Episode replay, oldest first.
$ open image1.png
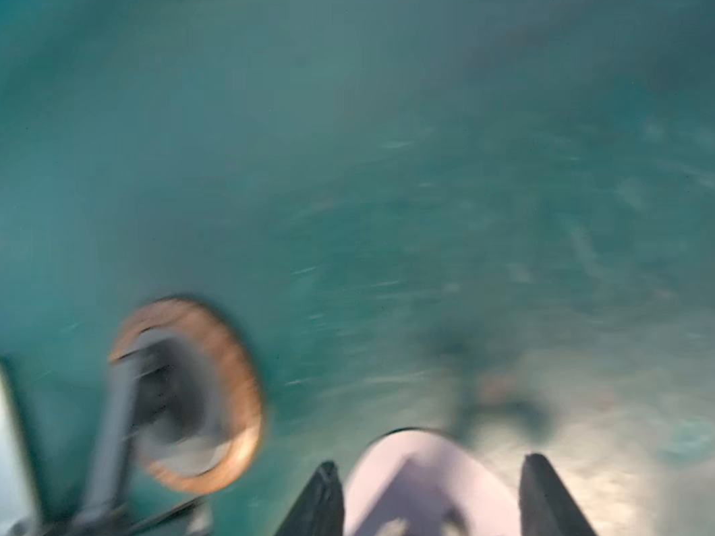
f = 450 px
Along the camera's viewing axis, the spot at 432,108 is 0.166 m out.
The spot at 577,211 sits 0.149 m from the camera.
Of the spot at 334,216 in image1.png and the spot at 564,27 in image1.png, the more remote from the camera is the spot at 334,216 in image1.png.
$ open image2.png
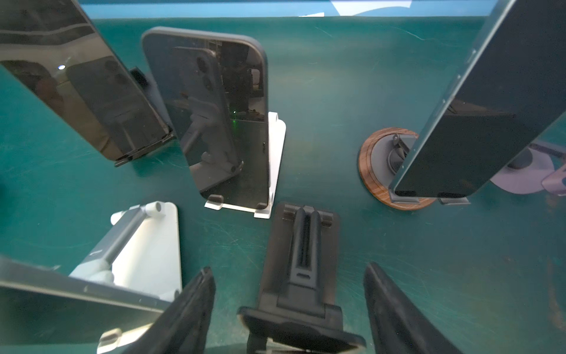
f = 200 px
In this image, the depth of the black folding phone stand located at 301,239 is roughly 0.162 m.
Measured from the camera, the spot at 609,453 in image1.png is 0.161 m away.
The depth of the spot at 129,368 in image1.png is 0.229 m.
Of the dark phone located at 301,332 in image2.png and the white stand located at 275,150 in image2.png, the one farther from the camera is the white stand.
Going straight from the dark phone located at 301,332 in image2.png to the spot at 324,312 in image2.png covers 0.017 m.
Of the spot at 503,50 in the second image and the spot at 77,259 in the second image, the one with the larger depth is the spot at 77,259 in the second image.
